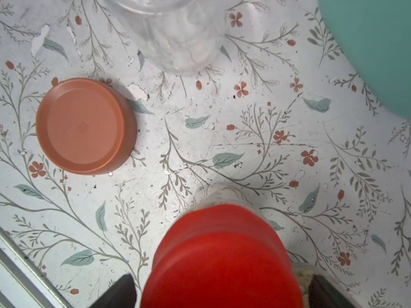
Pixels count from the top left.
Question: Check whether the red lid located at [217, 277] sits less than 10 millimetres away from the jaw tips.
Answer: nope

